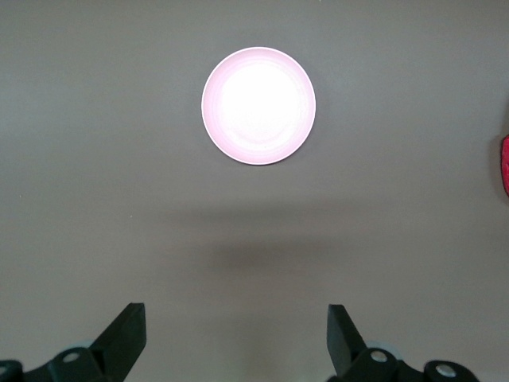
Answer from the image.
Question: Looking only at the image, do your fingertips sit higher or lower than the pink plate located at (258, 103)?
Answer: lower

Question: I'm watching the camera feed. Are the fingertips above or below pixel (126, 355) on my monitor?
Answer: above

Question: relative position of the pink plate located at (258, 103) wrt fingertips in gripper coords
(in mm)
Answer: 13 to the right, 189 up and 402 forward

